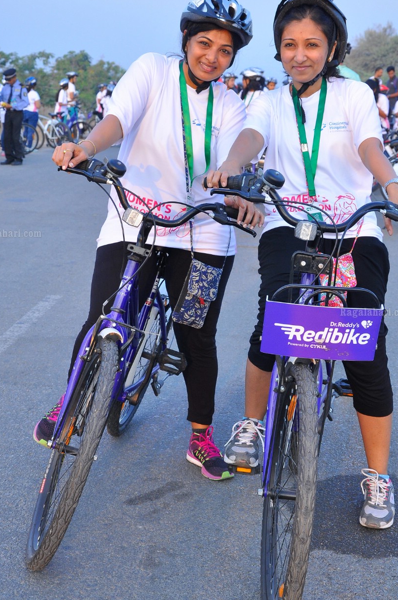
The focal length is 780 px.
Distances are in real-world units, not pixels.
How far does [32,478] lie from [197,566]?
0.99 meters

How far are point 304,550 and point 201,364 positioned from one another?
1.37 metres

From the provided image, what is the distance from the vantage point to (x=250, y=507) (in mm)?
3399

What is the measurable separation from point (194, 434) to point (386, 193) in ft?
5.04

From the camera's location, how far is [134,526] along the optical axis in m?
3.17

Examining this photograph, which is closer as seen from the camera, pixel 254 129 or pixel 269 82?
pixel 254 129

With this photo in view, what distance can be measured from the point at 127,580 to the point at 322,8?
7.58 feet

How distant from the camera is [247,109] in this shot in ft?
11.0

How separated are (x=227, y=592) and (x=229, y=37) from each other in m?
2.19

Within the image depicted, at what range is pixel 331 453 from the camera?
155 inches

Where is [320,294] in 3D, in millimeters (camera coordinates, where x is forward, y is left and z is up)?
(2835, -443, 19)

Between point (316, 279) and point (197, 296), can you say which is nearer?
point (316, 279)

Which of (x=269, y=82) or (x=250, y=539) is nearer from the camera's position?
(x=250, y=539)

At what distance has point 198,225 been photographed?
3.39 m

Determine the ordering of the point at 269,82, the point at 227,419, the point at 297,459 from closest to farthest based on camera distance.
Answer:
the point at 297,459 → the point at 227,419 → the point at 269,82

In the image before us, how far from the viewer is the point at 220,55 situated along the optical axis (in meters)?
3.27

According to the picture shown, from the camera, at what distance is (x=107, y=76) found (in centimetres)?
4856

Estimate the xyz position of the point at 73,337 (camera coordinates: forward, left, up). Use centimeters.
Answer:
(552, 88, -26)

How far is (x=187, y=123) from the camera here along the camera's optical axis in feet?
11.0

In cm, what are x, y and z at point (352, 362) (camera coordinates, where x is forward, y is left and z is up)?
(313, -62, -25)

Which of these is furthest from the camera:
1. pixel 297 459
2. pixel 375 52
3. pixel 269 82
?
pixel 375 52

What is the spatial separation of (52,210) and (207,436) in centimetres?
770

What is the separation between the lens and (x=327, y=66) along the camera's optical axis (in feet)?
10.6
